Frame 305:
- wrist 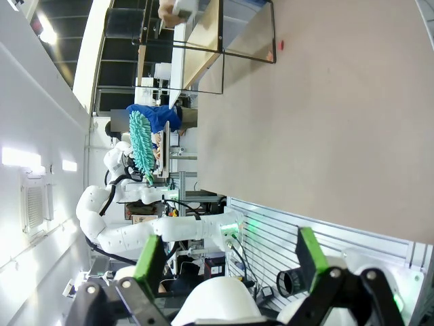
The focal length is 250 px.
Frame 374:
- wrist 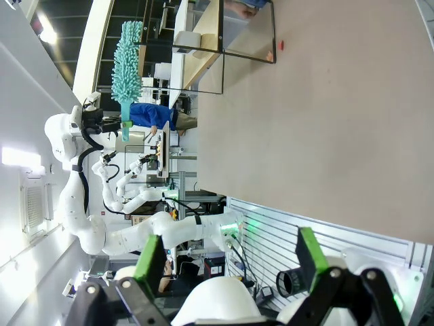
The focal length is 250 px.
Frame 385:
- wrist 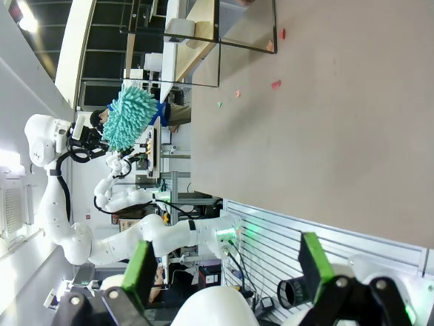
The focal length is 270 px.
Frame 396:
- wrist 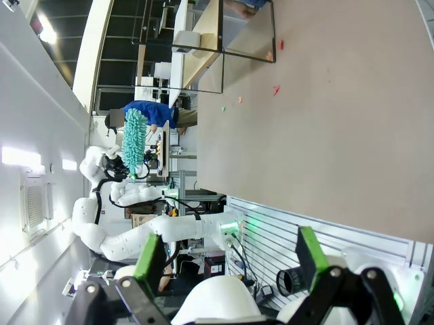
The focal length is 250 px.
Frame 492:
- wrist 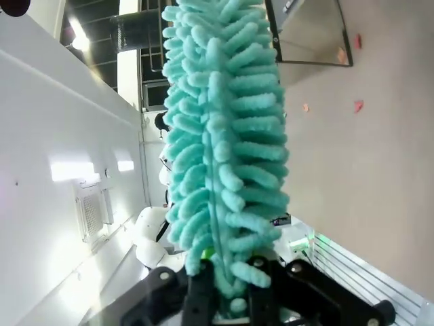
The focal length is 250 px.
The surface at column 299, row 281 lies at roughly 10 centimeters from the camera.
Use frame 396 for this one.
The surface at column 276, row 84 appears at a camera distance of 59 centimeters.
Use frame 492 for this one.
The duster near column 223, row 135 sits 11 centimeters from the camera.
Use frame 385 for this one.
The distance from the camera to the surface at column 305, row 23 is 48 centimeters.
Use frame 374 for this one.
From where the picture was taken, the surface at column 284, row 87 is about 56 centimeters away.
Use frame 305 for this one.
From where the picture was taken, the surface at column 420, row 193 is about 24 centimeters away.
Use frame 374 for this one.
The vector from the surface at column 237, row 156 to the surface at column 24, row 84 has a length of 274 centimeters.
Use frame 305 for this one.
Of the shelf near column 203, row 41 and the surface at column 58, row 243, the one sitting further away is the surface at column 58, row 243.
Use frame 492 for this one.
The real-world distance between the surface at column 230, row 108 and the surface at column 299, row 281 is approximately 9 centimeters.
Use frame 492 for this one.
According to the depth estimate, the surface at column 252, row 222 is 11 centimeters from the camera.
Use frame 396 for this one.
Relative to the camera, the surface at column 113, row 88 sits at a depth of 543 centimeters.
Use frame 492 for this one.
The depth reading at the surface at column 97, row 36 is 482 centimeters.
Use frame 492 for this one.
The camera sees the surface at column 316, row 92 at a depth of 54 centimeters.
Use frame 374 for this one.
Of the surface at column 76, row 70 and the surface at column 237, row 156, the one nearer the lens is the surface at column 237, row 156.
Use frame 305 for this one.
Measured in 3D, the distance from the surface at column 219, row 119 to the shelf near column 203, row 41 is 40 centimeters.
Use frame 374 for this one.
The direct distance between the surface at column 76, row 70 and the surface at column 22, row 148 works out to 356 centimeters.
